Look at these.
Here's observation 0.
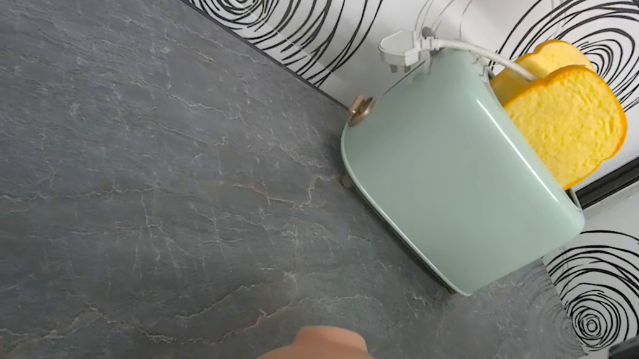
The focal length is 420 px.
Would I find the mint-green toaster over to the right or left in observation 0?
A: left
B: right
B: right
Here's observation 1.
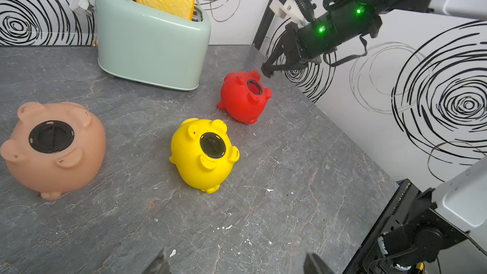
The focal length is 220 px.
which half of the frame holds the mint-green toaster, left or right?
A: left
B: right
A: left
